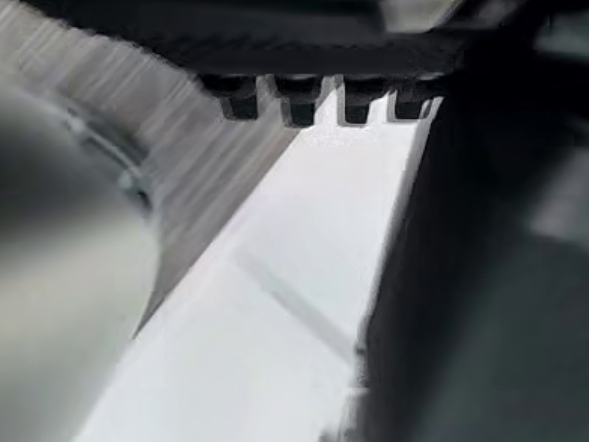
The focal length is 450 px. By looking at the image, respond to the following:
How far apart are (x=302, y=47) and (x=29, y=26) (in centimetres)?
62.3

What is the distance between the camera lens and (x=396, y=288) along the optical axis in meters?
0.063

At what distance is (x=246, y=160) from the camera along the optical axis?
65.9 centimetres

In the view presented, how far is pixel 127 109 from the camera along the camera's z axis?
1.978ft

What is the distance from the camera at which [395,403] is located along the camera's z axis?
65mm

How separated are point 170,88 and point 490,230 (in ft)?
2.038

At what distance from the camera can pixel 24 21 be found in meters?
0.555

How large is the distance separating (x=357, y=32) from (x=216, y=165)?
1.988 feet

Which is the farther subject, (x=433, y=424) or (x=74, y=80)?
(x=74, y=80)

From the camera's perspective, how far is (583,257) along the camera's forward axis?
44mm

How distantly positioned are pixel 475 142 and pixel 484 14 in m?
0.015

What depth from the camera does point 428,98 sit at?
7.5 cm

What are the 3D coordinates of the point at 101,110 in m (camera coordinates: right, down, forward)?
(-0.245, -0.142, 0.595)

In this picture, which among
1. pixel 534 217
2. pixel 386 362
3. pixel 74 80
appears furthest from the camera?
pixel 74 80

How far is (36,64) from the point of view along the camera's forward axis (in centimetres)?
56.6

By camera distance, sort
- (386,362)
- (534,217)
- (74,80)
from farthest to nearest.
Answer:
(74,80) → (386,362) → (534,217)

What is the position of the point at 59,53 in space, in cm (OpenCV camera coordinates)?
(-28.6, -20.6, 57.0)

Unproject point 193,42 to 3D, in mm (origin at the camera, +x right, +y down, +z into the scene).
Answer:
(-14, -25, 63)

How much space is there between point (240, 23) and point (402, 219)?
0.112 ft

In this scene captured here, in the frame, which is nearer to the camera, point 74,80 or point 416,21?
point 416,21

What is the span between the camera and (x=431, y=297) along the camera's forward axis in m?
0.056
